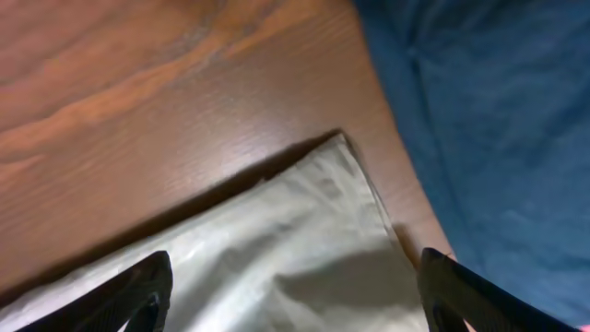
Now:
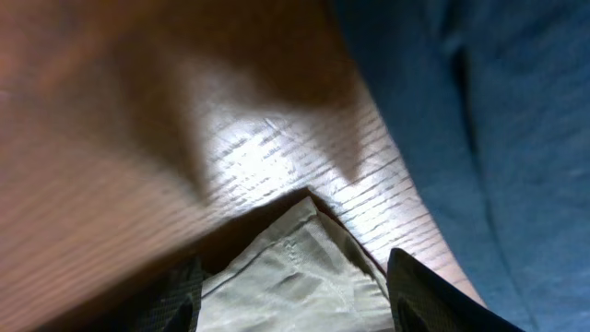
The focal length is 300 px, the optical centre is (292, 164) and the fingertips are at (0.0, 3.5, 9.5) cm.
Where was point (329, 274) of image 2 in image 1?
[349, 178]
